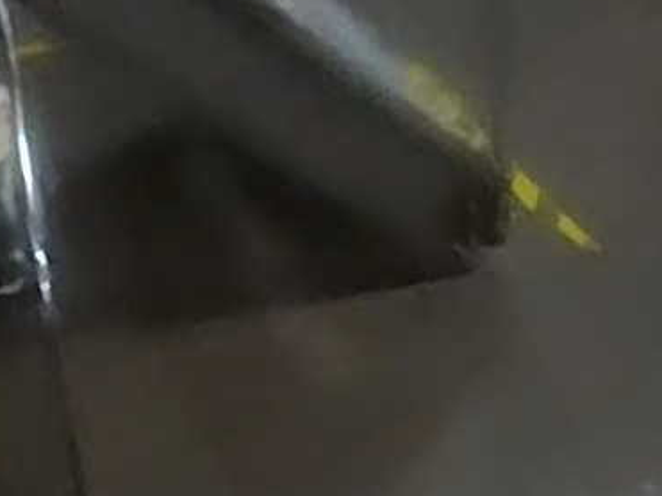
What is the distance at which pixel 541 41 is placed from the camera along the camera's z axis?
2.26 metres

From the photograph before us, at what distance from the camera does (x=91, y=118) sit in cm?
176.7

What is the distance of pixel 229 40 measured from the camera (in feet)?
5.50

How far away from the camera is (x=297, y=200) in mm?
1811

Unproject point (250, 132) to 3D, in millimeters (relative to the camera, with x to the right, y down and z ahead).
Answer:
(-112, -159, 1767)

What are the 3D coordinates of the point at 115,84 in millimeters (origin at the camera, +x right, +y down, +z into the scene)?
(-296, -223, 1740)

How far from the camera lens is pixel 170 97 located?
1741 millimetres

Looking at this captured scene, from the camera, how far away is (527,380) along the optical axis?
1.79 m

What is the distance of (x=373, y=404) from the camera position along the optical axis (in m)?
1.86

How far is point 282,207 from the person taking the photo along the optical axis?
1.82 metres

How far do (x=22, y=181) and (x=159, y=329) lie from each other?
643 mm

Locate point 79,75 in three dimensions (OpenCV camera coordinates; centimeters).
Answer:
(-34.2, -23.4, 172.9)

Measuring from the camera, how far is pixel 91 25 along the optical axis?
66.22 inches

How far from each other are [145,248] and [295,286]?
225mm

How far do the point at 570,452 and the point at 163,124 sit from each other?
732mm

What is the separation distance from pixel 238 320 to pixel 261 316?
0.04 metres
